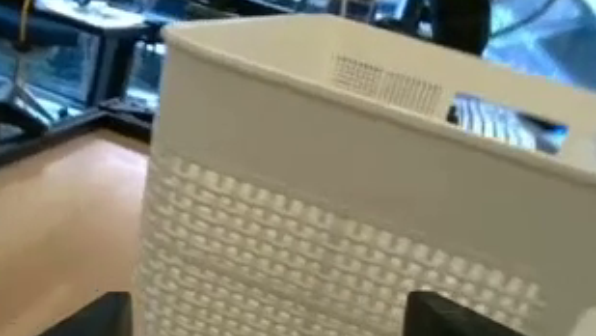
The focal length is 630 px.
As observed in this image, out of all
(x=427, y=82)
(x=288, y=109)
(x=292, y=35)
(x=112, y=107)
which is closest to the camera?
(x=288, y=109)

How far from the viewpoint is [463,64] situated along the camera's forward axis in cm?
43.8

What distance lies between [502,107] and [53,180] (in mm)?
397

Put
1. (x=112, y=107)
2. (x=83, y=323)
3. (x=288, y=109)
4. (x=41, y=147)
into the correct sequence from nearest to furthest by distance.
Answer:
1. (x=83, y=323)
2. (x=288, y=109)
3. (x=41, y=147)
4. (x=112, y=107)

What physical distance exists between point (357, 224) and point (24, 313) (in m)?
0.314

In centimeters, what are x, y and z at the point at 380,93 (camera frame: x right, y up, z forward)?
(5.4, 5.0, 44.7)

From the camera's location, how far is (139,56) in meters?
2.333

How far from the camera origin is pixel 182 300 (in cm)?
14.6

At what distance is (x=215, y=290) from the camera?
143mm

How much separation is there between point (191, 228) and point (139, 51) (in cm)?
229.2

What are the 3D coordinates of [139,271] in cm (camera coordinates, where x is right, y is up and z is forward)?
(-3.9, -2.5, 14.9)

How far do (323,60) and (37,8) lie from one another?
1.832 metres

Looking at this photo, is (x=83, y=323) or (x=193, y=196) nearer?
(x=83, y=323)

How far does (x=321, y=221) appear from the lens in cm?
13.2

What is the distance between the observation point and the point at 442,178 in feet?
0.409

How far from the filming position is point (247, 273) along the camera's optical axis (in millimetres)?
140

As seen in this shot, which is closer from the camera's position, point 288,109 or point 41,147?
point 288,109

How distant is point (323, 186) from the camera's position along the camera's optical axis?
130 mm

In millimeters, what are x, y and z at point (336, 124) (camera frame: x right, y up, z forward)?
(7, 8, 125)

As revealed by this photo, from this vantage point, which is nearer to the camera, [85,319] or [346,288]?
[85,319]

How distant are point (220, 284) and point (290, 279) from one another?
0.66 inches

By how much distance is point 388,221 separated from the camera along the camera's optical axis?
0.425 feet
